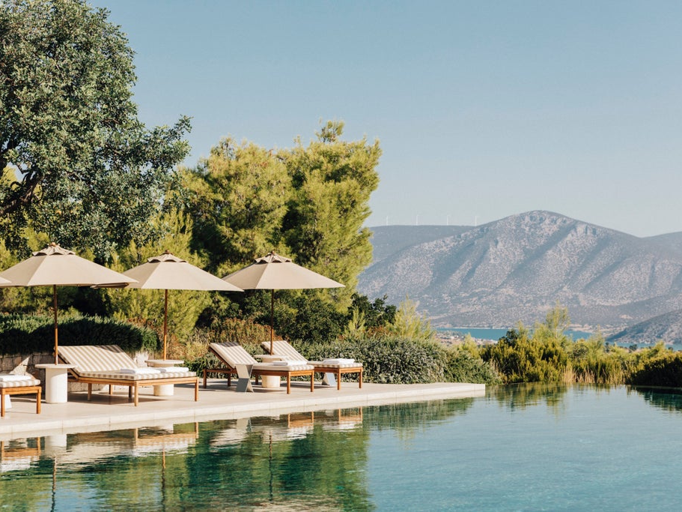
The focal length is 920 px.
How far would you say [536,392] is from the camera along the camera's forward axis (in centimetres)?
1950

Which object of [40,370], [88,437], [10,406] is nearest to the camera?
[88,437]

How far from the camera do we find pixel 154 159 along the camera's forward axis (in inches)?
880

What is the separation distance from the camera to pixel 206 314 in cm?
2908

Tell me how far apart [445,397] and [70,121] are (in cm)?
987

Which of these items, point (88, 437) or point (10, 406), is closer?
point (88, 437)

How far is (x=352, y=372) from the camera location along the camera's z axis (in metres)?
18.4

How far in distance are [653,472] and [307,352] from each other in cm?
1224

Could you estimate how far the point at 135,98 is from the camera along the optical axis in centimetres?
2282

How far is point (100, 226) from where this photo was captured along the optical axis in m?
21.2

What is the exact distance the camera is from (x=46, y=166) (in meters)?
19.2

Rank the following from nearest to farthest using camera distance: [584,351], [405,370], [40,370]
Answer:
[40,370], [405,370], [584,351]

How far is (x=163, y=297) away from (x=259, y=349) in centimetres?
659

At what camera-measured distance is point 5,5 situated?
66.1ft

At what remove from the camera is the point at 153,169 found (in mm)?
22386

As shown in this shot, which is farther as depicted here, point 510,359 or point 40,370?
point 510,359

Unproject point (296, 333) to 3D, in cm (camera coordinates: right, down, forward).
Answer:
(-119, 208, 2469)

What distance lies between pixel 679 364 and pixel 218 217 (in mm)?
15345

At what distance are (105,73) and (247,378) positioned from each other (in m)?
9.07

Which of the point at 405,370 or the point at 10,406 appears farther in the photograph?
the point at 405,370

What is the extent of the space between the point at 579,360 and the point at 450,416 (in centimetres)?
1052

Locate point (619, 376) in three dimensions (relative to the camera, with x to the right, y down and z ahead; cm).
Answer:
(687, 297, 2273)

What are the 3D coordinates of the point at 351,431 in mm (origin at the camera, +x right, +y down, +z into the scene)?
(143, 2396, 12550)
